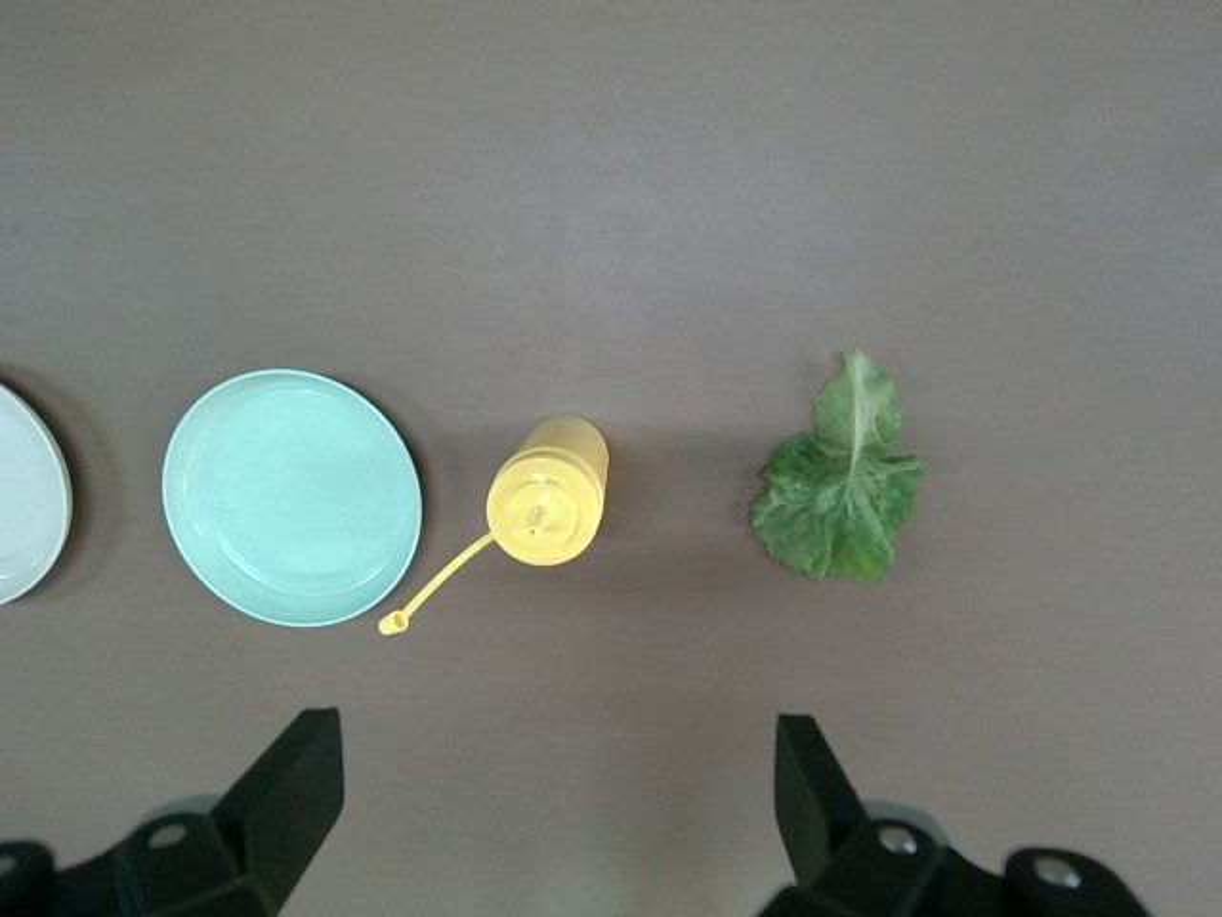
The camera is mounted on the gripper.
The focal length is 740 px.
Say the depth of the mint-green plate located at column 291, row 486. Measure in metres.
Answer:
0.569 m
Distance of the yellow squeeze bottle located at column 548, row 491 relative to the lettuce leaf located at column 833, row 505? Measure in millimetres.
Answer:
247 mm
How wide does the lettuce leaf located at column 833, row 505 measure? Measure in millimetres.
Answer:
105 mm
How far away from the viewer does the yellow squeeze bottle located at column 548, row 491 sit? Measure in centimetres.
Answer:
38.7 cm
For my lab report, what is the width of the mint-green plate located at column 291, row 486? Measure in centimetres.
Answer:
19.7 cm
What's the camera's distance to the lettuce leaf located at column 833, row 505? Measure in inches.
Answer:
21.2 in
